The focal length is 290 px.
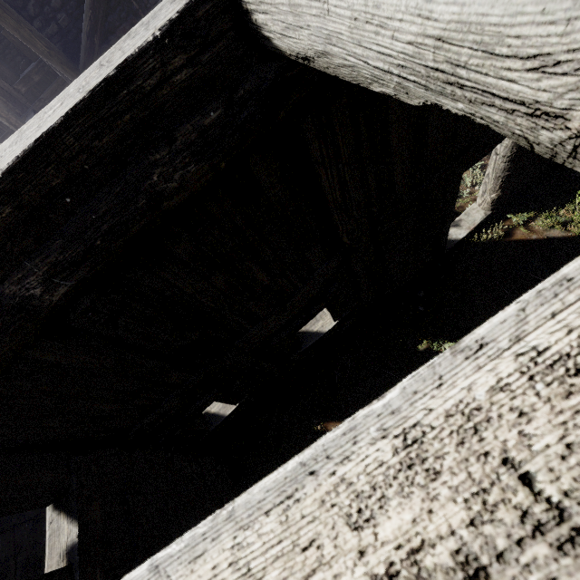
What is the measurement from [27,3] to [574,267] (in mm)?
12008

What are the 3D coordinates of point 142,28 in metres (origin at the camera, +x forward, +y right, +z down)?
(1.50, -0.76, -1.36)

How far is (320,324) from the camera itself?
218 inches

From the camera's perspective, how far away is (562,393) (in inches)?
13.5

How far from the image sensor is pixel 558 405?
340 mm

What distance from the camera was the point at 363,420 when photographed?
40 cm

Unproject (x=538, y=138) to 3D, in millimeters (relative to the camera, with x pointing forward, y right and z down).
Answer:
(711, 610, -372)

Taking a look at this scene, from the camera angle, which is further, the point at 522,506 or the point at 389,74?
the point at 389,74

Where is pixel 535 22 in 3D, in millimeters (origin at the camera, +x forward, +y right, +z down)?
(581, 491, -536)

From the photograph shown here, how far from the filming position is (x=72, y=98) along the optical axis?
1.48 meters

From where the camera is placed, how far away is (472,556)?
309mm

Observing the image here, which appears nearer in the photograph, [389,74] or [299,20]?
[389,74]

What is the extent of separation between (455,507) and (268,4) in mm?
1756

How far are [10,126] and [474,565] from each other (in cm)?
1273

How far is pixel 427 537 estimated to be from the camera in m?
0.33

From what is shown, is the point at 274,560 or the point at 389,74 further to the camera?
the point at 389,74

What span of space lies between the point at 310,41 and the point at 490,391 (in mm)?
1394

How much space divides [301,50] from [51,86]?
44.3ft

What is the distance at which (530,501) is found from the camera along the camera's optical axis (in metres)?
0.32

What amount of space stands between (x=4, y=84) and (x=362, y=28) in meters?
14.2

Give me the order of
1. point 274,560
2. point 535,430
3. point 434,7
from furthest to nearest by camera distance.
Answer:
point 434,7, point 274,560, point 535,430

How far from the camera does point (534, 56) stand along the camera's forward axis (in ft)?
1.97

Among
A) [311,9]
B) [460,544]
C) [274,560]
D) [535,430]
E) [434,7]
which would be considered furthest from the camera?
[311,9]
